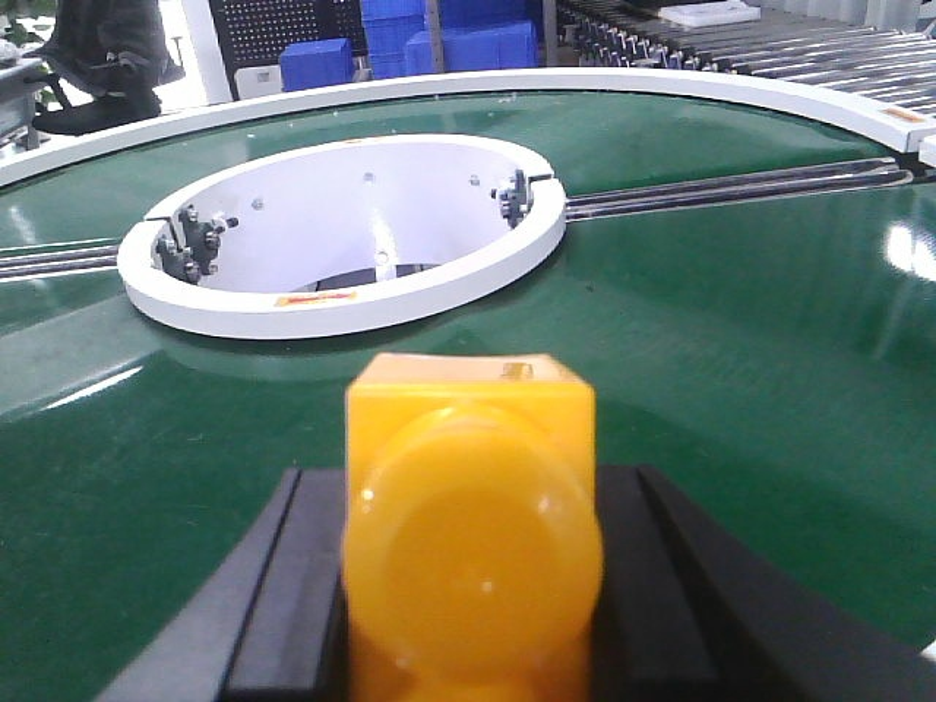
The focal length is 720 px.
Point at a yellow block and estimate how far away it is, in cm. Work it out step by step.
Pixel: (473, 537)
Edge pixels: (347, 527), (597, 527)
Span in pixels = 597 − 347 = 250 px
Actual span ≈ 2.9 cm
Depth = focal length × actual span / span in pixels = 720 × 2.9 / 250 = 8.4 cm
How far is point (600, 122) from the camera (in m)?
1.357
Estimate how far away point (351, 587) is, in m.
0.084
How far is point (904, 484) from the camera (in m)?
0.478
